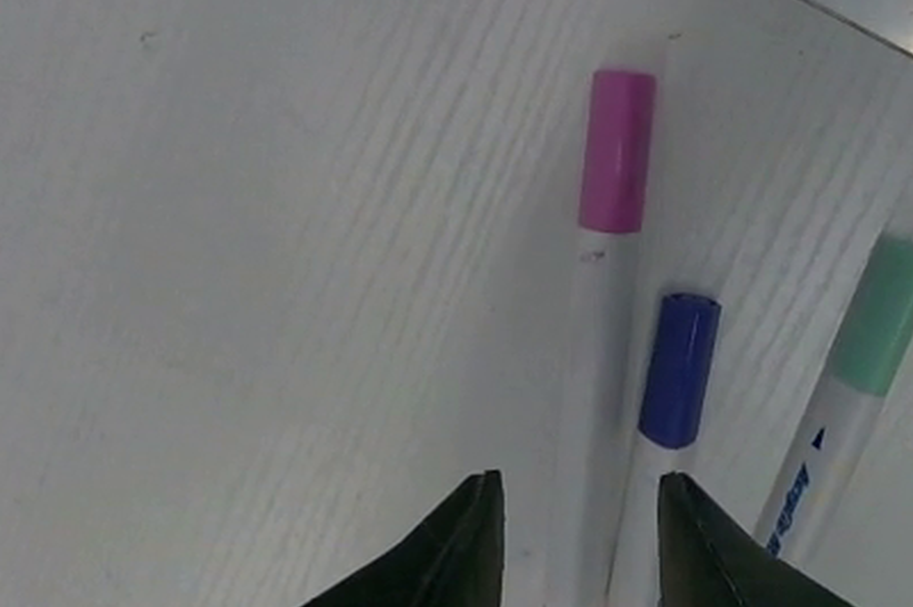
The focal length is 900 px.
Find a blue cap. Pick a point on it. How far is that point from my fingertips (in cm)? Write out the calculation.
Where the fingertips would meet: pixel (578, 464), depth ≈ 14.9 cm
Blue cap: pixel (688, 325), depth ≈ 18.3 cm
Forward = object depth - fingertip depth = 18.3 - 14.9 = 3.4 cm
Right of the fingertips ≈ 2.2 cm
Down from the fingertips ≈ -2.4 cm
Total distance = sqrt(forward^2 + right^2 + down^2) = sqrt(3.4^2 + 2.2^2 + (-2.4)^2) = 4.7 cm
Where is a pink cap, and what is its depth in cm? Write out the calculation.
Pixel: (621, 108)
Edges: (609, 232), (626, 71)
Size in pixels = sqrt((626 - 609)^2 + (232 - 71)^2) = 162 px
Physical size ≈ 3.1 cm
Depth = focal length * physical size / size in pixels = 900 * 3.1 / 162 = 17.2 cm
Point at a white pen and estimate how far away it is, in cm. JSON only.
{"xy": [676, 377], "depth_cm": 18.5}
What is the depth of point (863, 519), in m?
0.201
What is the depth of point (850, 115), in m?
0.179
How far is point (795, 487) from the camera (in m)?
0.196
